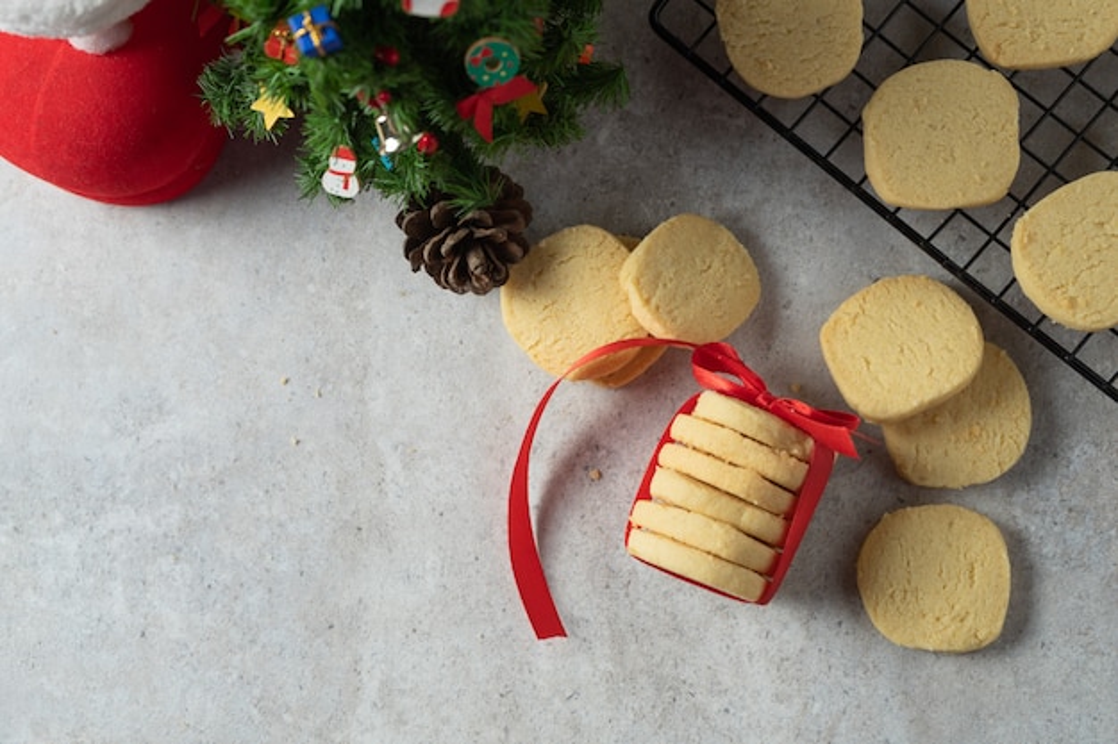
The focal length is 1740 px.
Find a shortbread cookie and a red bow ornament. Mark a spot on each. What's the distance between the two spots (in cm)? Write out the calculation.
Shortbread cookie: at (901, 347), depth ≈ 61.4 cm
Red bow ornament: at (493, 100), depth ≈ 53.6 cm
Difference in the image plane ≈ 15.9 cm
Depth difference = 61.4 − 53.6 = 7.8 cm
Straight-line distance = √(difference in the image plane² + depth difference²) = √(15.9² + 7.8²) = 17.7 cm
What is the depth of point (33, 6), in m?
0.520
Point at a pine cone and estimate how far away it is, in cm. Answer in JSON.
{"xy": [467, 239], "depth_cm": 60.7}
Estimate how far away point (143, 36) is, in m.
0.590
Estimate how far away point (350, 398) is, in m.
0.652
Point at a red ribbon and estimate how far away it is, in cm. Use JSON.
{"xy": [709, 379], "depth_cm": 60.6}
